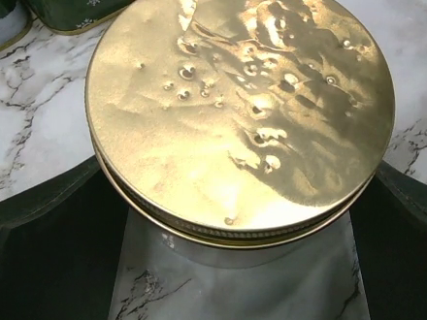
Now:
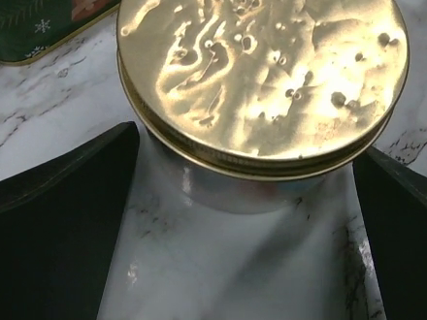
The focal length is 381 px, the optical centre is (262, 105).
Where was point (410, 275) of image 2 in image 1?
on the gripper
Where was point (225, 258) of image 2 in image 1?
hidden
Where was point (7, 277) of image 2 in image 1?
on the gripper
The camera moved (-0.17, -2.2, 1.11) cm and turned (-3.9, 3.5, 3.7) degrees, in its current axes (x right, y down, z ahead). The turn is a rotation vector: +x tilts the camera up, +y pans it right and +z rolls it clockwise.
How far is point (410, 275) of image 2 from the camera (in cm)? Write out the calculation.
Same point in image 1: it moves with the camera, so can't triangulate
Depth by eye ≈ 9.3 cm
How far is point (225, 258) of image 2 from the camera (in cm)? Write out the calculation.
Same point in image 1: hidden, so can't triangulate
Depth by eye ≈ 13.9 cm
